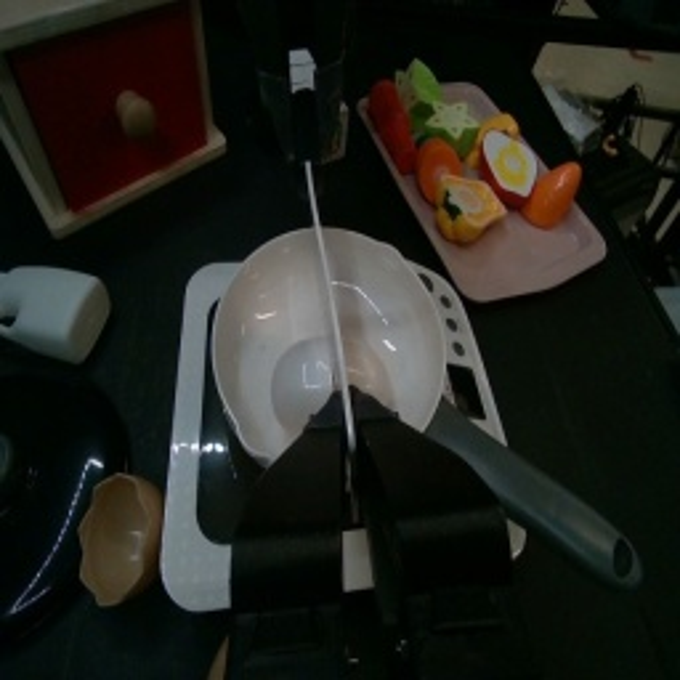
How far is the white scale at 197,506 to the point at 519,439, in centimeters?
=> 20cm
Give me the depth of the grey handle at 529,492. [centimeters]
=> 18cm
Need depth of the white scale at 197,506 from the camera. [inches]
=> 8in
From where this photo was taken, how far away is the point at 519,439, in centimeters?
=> 27cm
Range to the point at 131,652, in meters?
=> 0.19m
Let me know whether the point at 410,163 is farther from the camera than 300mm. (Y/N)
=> Y
